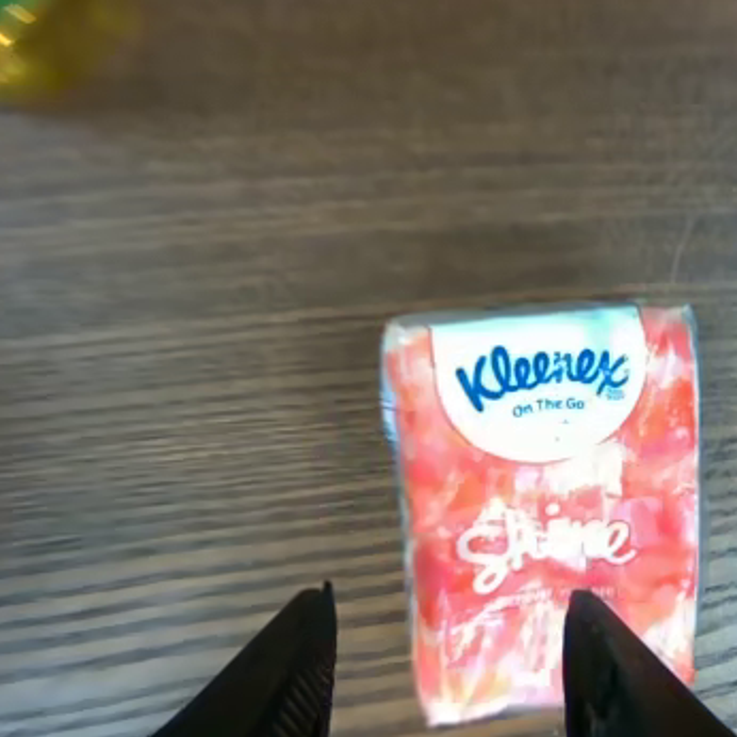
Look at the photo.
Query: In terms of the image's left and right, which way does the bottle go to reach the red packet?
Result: Right
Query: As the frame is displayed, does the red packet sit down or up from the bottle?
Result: Down
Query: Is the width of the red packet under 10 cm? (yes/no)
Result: Yes
